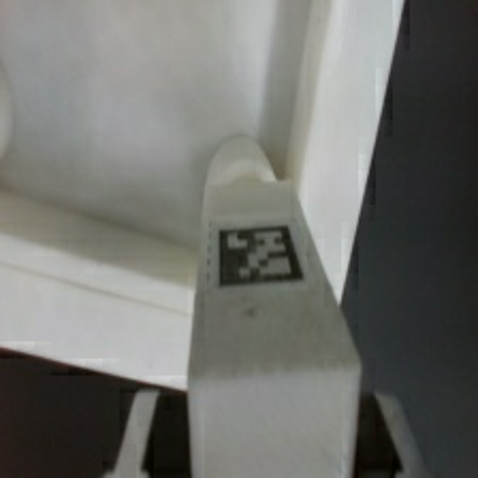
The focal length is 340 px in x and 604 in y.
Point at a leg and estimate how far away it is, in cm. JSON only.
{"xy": [261, 299], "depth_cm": 7.3}
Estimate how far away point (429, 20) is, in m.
0.151
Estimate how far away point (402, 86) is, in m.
0.156
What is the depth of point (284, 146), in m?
0.152
